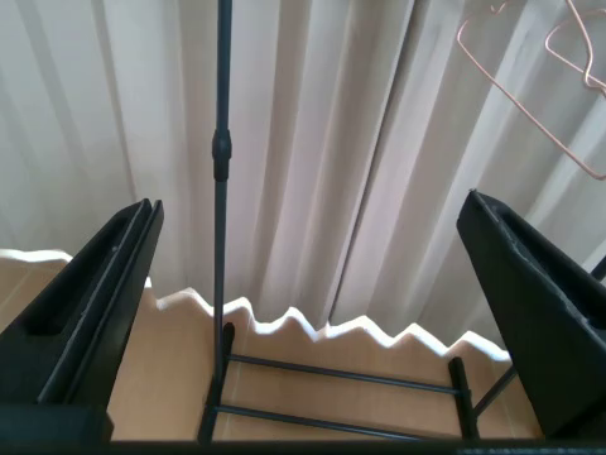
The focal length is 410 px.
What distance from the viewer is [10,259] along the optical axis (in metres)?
1.470

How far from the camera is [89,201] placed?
1225 mm

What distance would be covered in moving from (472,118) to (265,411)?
948mm

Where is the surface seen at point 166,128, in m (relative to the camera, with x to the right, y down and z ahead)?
(-0.343, -0.247, 1.010)

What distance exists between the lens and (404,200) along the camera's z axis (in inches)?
43.18

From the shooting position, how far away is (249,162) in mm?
1033

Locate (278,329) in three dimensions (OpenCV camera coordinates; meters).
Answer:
(-0.089, 0.351, 1.429)

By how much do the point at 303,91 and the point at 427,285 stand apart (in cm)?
73.8

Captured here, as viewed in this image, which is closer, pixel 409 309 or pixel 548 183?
pixel 548 183

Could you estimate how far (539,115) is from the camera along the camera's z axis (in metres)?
0.909

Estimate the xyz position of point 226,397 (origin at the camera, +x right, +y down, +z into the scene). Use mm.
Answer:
(-230, 507, 1218)

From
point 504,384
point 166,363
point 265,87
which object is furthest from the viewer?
point 166,363

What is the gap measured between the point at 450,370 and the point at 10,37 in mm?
1544

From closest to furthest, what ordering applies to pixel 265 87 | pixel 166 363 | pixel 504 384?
pixel 265 87, pixel 504 384, pixel 166 363

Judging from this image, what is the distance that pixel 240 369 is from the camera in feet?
4.235

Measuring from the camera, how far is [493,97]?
860mm

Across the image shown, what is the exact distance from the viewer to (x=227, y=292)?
54.57 inches

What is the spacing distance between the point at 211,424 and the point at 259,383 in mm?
189

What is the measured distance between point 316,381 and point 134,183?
808mm

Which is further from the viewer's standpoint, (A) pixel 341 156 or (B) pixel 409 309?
(B) pixel 409 309

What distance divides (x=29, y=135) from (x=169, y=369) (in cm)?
79.1

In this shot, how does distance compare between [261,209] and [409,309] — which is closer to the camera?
[261,209]

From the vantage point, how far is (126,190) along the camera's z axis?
116.7 cm
